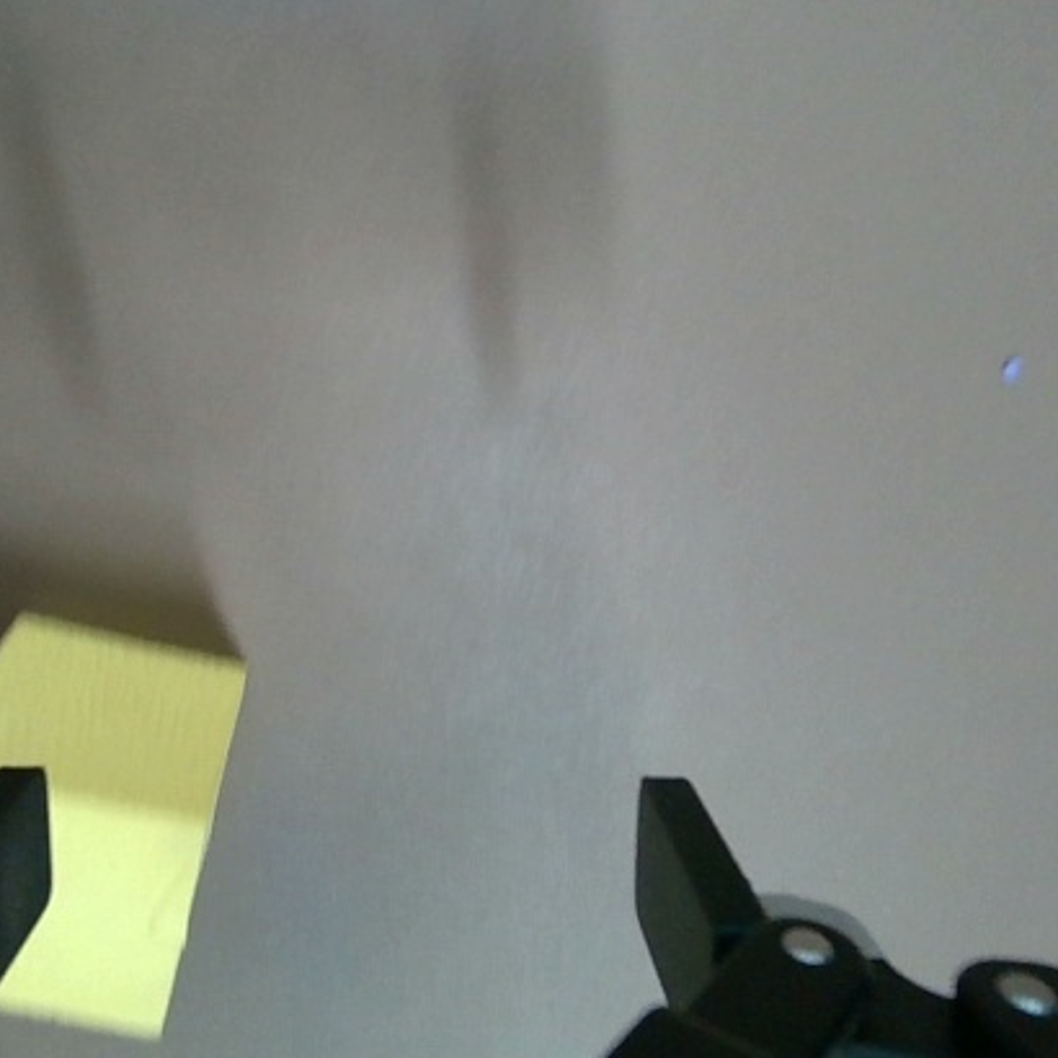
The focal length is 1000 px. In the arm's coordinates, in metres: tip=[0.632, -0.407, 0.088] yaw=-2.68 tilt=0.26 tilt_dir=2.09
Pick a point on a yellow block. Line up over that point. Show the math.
Yellow block: pixel (127, 721)
Going straight down, the gripper lands at: (360, 571)
Error right in the image: about -0.053 m
Error up in the image: about -0.022 m
Image right, in the arm's axes = (cos(yaw), sin(yaw)) = (cos(-2.68), sin(-2.68)) = (-0.895, -0.445)
Image up, in the arm's axes = (-sin(yaw), cos(yaw)) = (0.445, -0.895)
Move = error right * image right + error up * image up = -0.053 * (-0.895, -0.445) + (-0.022) * (0.445, -0.895) = (0.038, 0.043) m
New position = tip + move = (0.632, -0.407) + (0.038, 0.043) = (0.670, -0.364) m
Distance to move = sqrt(0.038^2 + 0.043^2) = 0.057 m
Lined up to begin with (within 0.02 m)? 0.057 >= 0.02, so no
